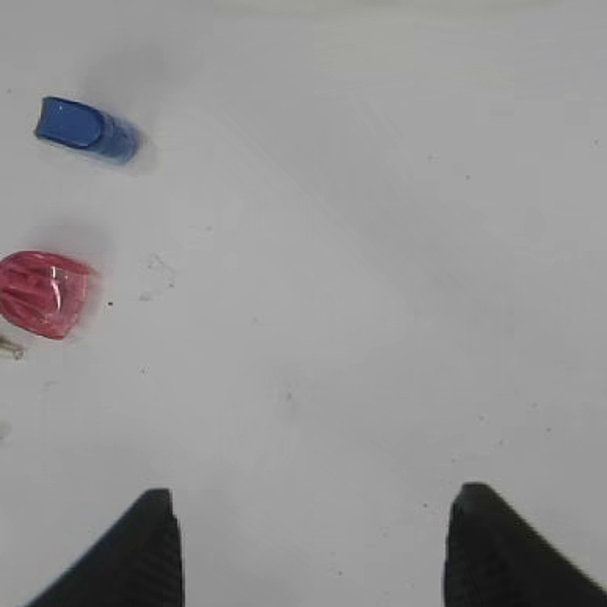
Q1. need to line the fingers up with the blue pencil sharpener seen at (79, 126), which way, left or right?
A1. left

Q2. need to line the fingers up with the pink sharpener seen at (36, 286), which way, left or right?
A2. left

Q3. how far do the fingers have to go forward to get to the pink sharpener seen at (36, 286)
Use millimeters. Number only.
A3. 237

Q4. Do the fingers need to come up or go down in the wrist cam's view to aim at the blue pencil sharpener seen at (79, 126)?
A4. up

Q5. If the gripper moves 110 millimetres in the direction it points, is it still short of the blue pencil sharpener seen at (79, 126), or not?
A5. Yes.

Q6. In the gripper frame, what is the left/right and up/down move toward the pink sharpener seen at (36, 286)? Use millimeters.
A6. 120 to the left, 47 down

